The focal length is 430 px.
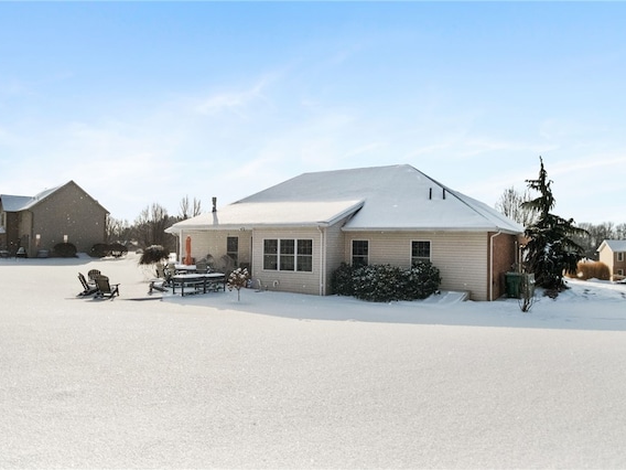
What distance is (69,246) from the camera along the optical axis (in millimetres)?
41215

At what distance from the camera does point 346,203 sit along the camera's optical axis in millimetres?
18994

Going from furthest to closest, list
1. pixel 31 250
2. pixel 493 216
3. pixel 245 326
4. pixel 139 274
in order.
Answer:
pixel 31 250 → pixel 139 274 → pixel 493 216 → pixel 245 326

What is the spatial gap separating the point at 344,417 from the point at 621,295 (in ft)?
59.4

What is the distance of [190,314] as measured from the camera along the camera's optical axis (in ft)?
38.6

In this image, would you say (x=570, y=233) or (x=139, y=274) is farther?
(x=139, y=274)

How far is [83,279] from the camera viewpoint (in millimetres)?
15673

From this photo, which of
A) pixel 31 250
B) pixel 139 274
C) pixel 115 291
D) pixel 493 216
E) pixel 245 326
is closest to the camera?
pixel 245 326

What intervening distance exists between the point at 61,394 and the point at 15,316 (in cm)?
726

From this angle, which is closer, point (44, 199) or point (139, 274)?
point (139, 274)

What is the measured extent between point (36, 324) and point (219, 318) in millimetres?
4113

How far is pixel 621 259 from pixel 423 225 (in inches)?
2519

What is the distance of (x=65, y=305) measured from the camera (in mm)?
13302

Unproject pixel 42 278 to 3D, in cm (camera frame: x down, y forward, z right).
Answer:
(221, 2191, -1378)

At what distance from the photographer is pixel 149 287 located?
59.6ft

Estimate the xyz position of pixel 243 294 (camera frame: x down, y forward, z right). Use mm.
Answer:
(2279, 16529, -2706)

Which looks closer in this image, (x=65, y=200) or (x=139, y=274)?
(x=139, y=274)

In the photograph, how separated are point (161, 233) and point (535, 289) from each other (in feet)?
115

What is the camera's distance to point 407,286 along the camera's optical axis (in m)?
15.2

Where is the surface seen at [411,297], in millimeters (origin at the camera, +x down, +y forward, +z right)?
(2211, 15088, 3510)

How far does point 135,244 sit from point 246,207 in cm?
4266

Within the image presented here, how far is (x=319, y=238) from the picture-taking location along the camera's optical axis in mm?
16655

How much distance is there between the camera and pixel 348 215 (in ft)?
58.9
